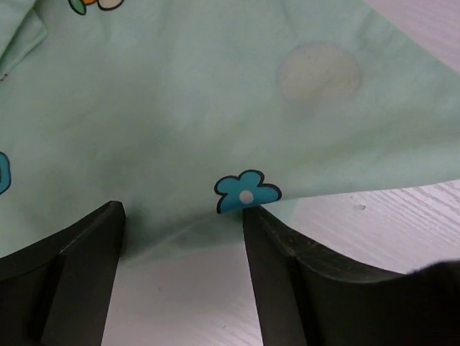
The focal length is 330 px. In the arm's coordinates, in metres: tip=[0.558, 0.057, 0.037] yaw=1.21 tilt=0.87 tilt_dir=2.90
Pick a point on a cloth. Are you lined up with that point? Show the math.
Cloth: at (188, 95)
Where the gripper would land if it went straight down: (181, 207)
Gap right in the image: about 0.003 m
Gap up in the image: about 0.051 m
Image right, in the arm's axes = (cos(yaw), sin(yaw)) = (cos(1.21), sin(1.21)) = (0.353, 0.936)
Image up, in the arm's axes = (-sin(yaw), cos(yaw)) = (-0.936, 0.353)
Move = gap right * image right + gap up * image up = 0.003 * (0.353, 0.936) + 0.051 * (-0.936, 0.353) = (-0.047, 0.021) m
New position = tip + move = (0.558, 0.057) + (-0.047, 0.021) = (0.511, 0.078) m
Length of the move = sqrt((-0.047)^2 + 0.021^2) = 0.051 m
Lined up (within 0.02 m)? 0.051 >= 0.02, so no
